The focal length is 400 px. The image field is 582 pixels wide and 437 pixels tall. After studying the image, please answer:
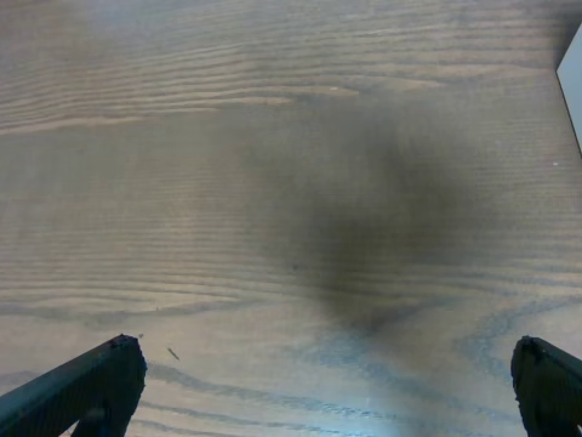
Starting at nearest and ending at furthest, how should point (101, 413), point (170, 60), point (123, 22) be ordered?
point (101, 413) → point (170, 60) → point (123, 22)

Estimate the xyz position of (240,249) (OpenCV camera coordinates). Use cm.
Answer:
(-4.1, 2.6, 33.2)

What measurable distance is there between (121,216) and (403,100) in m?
0.28

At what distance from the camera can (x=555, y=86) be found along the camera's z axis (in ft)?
0.99

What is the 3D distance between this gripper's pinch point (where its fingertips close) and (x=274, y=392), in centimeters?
21.3

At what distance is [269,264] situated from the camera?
0.32 m

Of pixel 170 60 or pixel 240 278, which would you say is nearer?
pixel 240 278

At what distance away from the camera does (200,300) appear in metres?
0.33

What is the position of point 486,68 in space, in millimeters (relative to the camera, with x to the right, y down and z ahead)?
(168, -129, 324)

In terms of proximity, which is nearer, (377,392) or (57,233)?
(377,392)

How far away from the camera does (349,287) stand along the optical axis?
0.30 meters

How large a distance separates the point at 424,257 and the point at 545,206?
9.6 centimetres

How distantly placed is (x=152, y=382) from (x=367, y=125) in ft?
0.90

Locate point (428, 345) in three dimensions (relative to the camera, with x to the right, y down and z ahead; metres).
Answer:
(0.096, 0.088, 0.267)

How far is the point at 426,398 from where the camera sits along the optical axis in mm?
257

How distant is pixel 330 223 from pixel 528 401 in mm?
237

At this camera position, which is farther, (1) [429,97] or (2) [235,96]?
(2) [235,96]

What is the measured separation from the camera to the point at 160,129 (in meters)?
0.40

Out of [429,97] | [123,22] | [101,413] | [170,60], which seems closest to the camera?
[101,413]

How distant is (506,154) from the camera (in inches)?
11.62

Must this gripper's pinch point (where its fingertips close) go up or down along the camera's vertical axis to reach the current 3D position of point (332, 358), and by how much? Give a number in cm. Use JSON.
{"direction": "down", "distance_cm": 6.7}

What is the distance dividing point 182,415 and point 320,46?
0.34 metres

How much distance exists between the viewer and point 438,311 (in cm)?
27.2

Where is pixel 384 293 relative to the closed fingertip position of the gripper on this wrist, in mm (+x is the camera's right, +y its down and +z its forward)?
(63, 21, 193)

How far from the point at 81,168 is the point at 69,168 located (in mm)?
15

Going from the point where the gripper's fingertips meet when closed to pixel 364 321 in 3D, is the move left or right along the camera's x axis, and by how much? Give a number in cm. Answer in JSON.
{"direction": "right", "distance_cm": 4.7}

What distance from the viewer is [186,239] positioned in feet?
1.15
